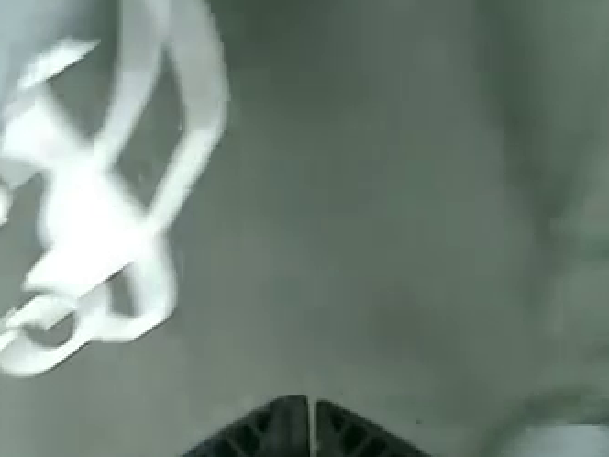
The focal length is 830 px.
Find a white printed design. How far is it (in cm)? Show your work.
Pixel: (81, 221)
Endpoints: (3, 124), (178, 213)
Size in pixels = √((178 − 3)² + (213 − 124)²) = 196 px
Real size ≈ 5.2 cm
Distance from the camera = focal length × real size ÷ size in pixels = 830 × 5.2 ÷ 196 = 22.0 cm
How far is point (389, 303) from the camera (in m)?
0.22
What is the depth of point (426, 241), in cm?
21.2
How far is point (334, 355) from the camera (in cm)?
22.1
